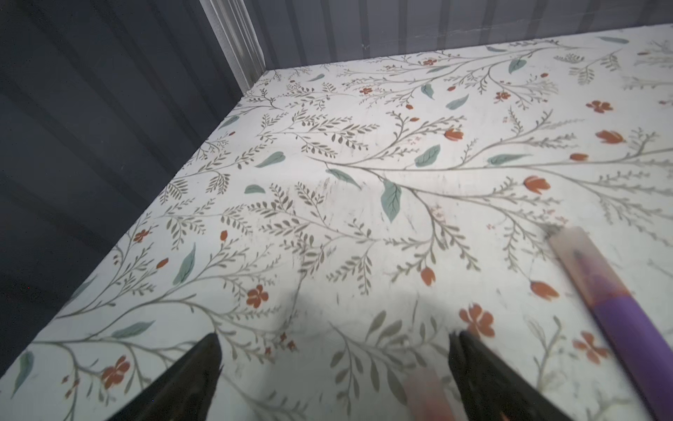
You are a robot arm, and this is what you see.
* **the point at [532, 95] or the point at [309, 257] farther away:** the point at [532, 95]
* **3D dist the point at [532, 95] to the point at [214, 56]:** 42.2 cm
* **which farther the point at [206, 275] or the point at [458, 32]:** the point at [458, 32]
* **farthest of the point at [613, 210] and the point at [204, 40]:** the point at [204, 40]
